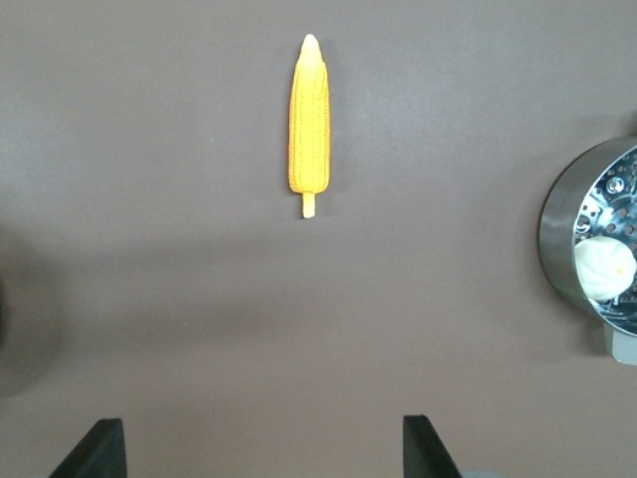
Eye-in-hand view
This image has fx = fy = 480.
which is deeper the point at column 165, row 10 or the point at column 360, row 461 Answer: The point at column 360, row 461
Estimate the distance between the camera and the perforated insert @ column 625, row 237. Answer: 0.612 m
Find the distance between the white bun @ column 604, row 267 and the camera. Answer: 0.578 m
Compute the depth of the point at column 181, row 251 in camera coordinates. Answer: 0.602 m
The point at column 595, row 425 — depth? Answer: 0.656 m
